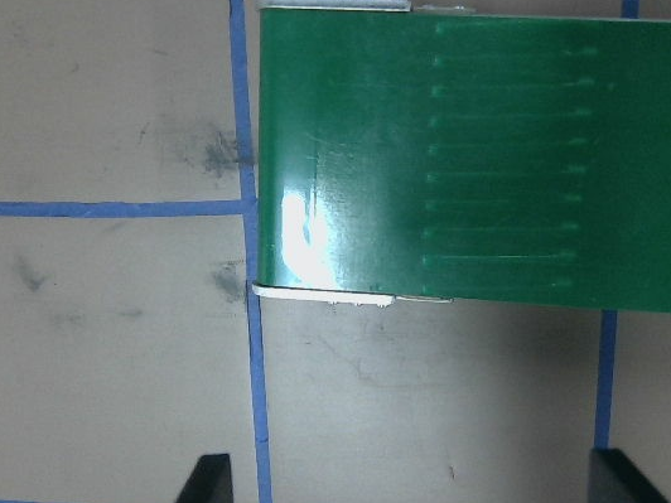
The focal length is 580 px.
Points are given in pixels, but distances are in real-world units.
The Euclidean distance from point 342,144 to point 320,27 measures 2.4in.
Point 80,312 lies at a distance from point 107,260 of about 1.8in.
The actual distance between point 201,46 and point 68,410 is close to 11.3in.
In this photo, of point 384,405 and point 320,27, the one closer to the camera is point 320,27.
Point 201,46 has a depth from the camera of 15.3in.
